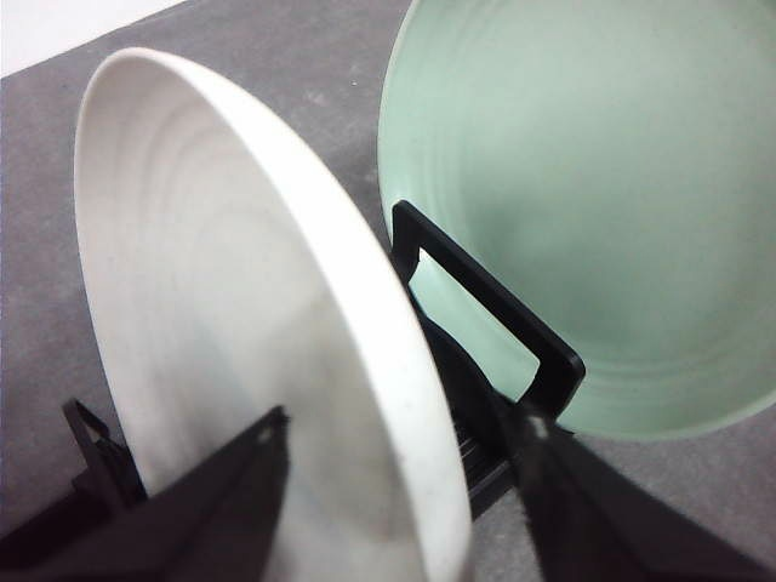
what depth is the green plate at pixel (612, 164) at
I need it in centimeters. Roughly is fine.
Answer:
21 centimeters
